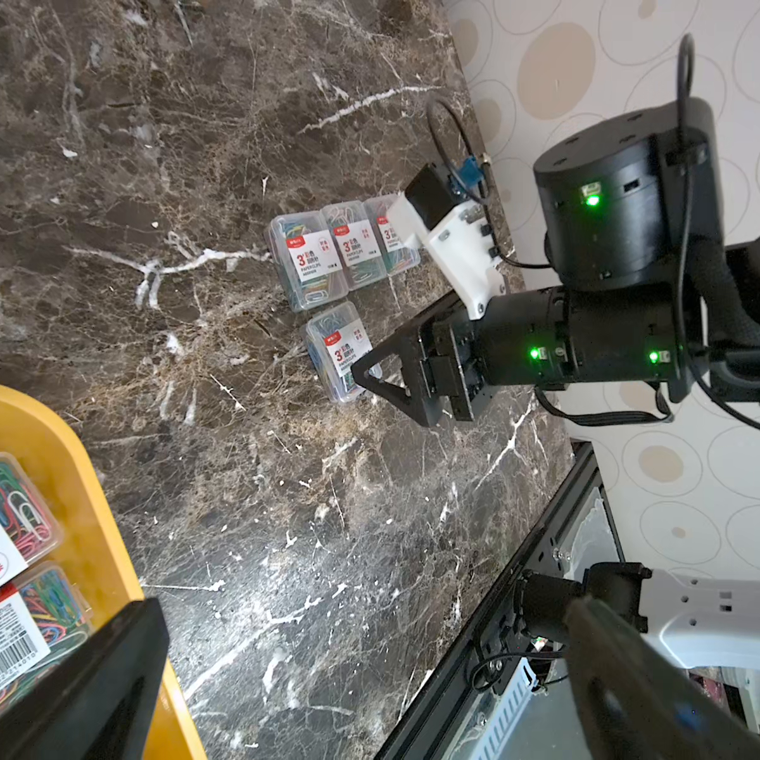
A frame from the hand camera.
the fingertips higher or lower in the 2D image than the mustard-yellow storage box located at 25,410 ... lower
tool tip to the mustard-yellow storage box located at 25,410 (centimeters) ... 16.5
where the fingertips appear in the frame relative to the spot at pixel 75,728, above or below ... above
